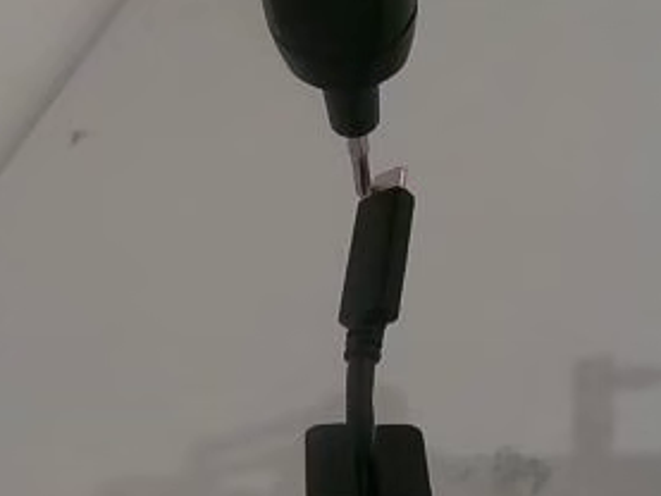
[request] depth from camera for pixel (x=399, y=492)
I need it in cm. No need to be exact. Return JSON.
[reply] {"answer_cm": 15}
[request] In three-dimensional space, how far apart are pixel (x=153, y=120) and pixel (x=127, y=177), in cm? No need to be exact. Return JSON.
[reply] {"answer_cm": 3}
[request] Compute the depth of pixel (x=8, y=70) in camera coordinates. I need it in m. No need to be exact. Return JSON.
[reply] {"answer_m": 0.48}
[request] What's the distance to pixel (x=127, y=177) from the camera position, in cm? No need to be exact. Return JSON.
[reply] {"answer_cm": 42}
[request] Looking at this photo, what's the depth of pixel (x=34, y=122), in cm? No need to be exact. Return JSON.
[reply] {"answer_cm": 48}
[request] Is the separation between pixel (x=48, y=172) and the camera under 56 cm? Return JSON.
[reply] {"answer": true}
